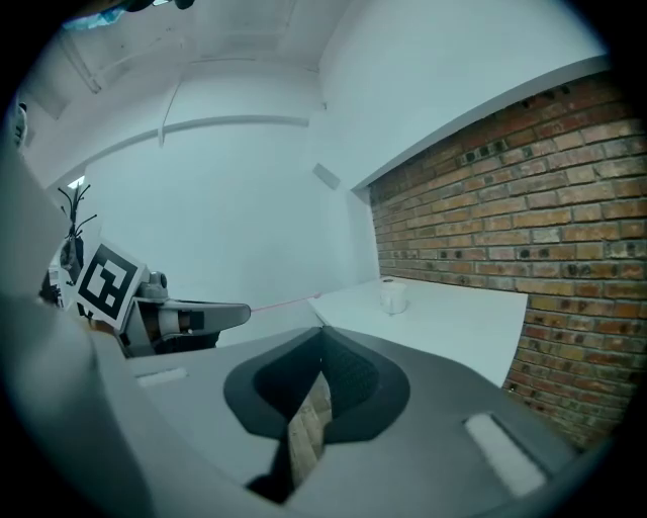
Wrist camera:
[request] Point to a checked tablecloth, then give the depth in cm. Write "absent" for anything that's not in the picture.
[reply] absent
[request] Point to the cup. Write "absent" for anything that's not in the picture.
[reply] (x=393, y=294)
